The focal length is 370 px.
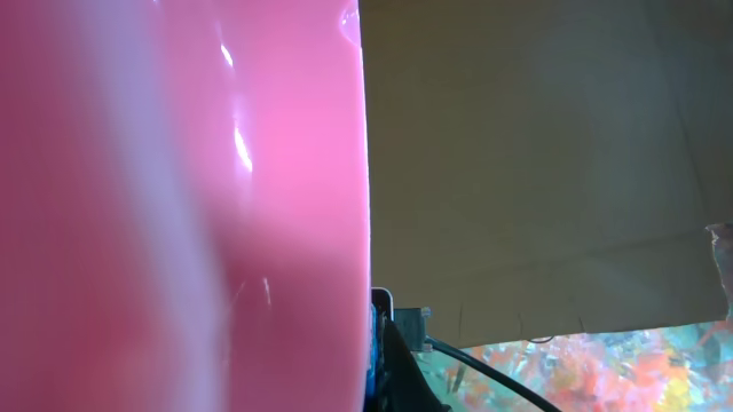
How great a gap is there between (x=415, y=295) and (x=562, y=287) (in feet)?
0.850

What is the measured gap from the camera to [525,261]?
65.3 cm

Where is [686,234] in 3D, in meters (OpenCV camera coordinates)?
(0.499, 0.042, 0.575)

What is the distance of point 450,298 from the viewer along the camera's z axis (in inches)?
27.38

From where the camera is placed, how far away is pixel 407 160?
2.405 feet

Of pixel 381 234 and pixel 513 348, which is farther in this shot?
pixel 513 348

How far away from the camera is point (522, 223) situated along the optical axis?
2.154 ft

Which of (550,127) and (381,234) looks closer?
(550,127)

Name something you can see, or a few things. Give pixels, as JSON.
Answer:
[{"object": "pink cup", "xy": [183, 206]}]

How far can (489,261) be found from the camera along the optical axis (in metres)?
0.674

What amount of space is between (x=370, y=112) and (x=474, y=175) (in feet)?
0.808

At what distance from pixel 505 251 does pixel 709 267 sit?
29.6cm

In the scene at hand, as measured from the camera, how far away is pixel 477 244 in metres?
0.683

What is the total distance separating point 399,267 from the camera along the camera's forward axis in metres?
0.732

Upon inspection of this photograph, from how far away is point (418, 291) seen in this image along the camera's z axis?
71.7 centimetres

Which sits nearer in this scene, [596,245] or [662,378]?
[596,245]

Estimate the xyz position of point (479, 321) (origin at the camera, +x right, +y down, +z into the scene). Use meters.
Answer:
(0.204, 0.208, 0.676)

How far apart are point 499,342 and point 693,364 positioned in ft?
5.212
